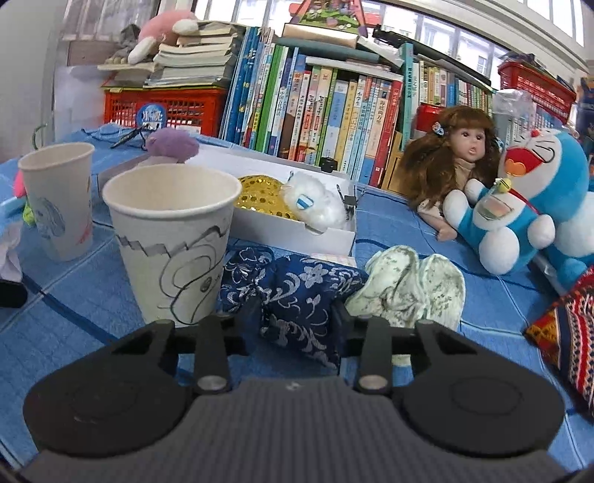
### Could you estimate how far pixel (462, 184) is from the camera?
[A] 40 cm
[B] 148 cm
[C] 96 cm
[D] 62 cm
A

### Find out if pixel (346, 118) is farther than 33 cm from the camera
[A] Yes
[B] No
A

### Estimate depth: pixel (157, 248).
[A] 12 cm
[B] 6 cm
A

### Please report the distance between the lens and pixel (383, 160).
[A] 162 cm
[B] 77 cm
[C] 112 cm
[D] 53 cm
D

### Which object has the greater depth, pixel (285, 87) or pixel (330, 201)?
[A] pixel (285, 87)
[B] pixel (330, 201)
A

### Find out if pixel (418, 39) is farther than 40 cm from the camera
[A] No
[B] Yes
B

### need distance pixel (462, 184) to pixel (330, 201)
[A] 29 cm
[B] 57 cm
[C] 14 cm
A

